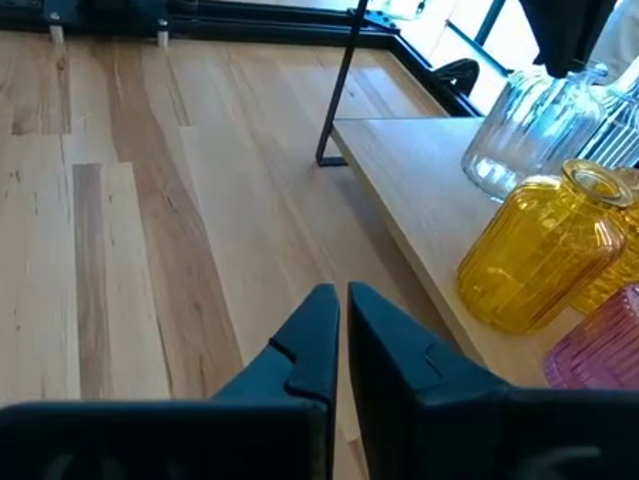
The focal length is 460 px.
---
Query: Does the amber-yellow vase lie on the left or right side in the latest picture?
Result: Right
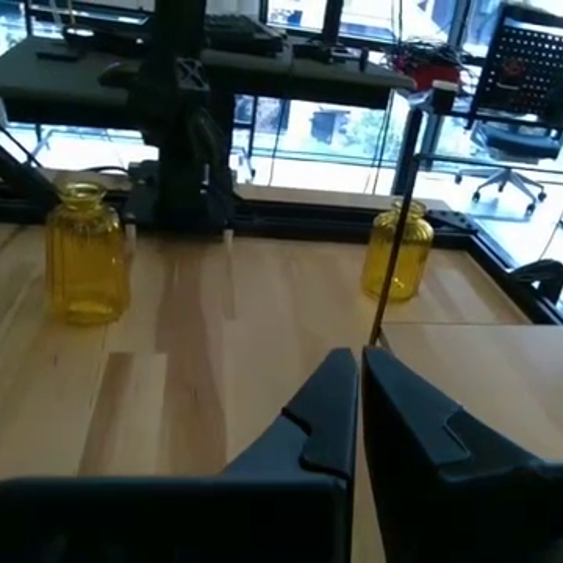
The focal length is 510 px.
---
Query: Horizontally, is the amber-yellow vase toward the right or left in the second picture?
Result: Left
